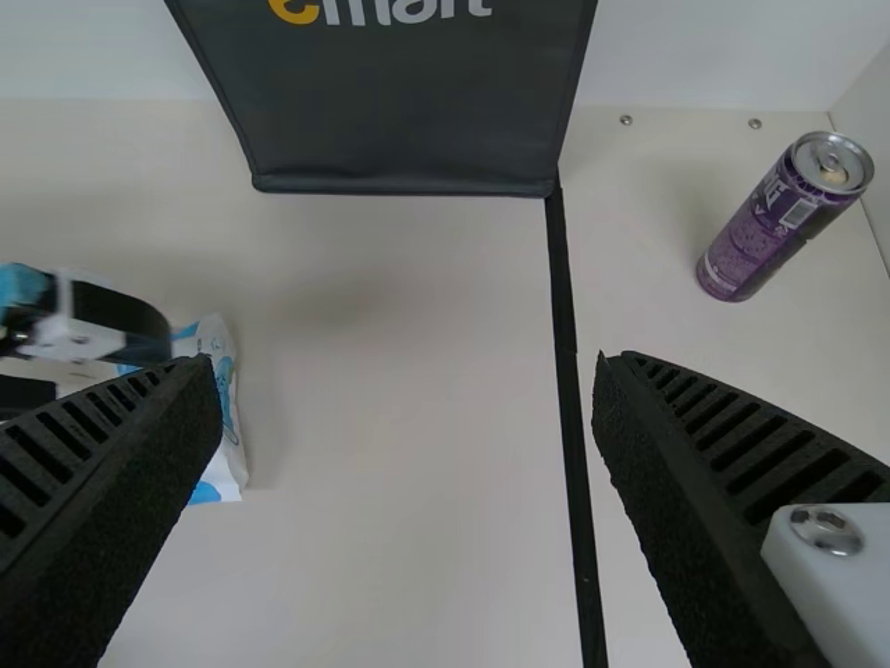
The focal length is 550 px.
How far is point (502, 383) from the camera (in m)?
0.46
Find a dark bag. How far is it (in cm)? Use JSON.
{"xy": [351, 96], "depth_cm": 44.4}
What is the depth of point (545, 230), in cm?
52.6
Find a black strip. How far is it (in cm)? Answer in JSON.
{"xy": [591, 585], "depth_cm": 39.3}
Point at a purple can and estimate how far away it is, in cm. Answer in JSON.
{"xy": [823, 173], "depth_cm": 36.9}
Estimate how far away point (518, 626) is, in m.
0.38
